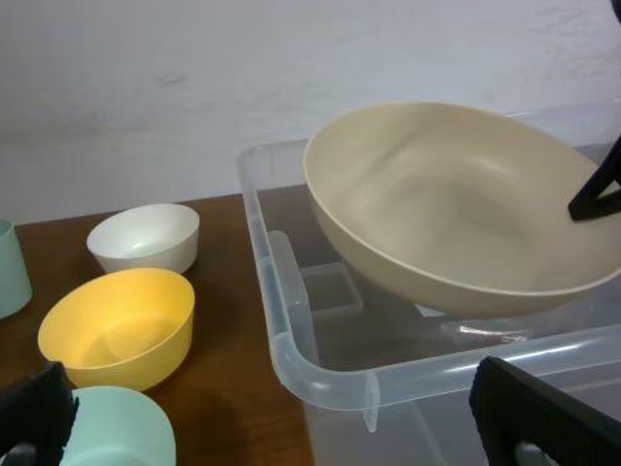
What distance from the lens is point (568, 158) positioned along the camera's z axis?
0.313m

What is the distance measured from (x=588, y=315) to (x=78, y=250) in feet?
1.783

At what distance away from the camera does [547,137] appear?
0.325m

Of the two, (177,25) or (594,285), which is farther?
(177,25)

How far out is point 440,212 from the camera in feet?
1.083

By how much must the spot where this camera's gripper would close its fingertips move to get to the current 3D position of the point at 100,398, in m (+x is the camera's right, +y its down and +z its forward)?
(-0.123, 0.070, 0.157)

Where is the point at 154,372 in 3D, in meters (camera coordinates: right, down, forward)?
(-0.112, 0.100, 0.292)

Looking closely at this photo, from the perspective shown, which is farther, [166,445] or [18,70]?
[18,70]

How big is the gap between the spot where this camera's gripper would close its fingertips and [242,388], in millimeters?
232

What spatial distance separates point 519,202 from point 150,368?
298 millimetres

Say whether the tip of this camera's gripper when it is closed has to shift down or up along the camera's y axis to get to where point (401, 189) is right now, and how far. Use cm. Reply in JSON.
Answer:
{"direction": "up", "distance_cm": 6.8}

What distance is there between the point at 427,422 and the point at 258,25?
48.9 cm

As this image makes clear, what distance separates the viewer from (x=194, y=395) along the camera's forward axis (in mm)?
304

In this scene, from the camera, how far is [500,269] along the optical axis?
29.5cm

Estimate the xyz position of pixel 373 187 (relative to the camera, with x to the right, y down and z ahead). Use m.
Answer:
(0.048, -0.035, 0.330)

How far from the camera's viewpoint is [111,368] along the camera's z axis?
267 mm

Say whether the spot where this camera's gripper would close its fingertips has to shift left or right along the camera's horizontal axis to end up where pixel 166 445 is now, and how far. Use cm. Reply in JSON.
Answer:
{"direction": "left", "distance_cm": 7.8}

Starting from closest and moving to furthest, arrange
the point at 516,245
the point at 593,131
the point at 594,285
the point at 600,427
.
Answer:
1. the point at 600,427
2. the point at 594,285
3. the point at 516,245
4. the point at 593,131

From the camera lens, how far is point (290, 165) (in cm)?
37.6

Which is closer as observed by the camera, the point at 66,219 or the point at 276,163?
the point at 276,163

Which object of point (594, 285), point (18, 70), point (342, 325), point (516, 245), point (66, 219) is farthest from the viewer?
point (66, 219)

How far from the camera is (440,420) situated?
0.912ft

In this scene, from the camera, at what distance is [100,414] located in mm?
253

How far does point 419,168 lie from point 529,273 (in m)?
0.115

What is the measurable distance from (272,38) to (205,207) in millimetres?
245

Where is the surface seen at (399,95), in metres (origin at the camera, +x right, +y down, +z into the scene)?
(0.127, -0.200, 0.620)

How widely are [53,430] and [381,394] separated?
0.375 ft
